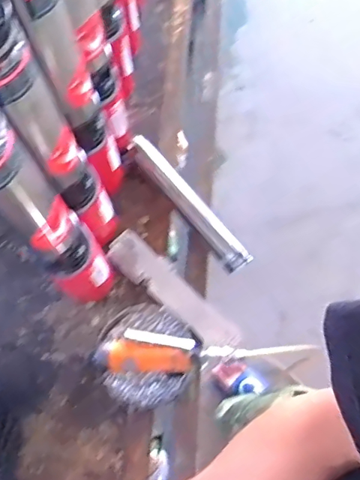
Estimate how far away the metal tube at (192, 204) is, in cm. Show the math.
Edge pixels: (133, 136), (241, 266)
Real size ≈ 27.3 cm
Size in the image = √((241 − 133)² + (266 − 136)²) = 169 px
Focal length ≈ 470 px
Depth = focal length × real size / size in the image = 470 × 27.3 / 169 = 75.9 cm
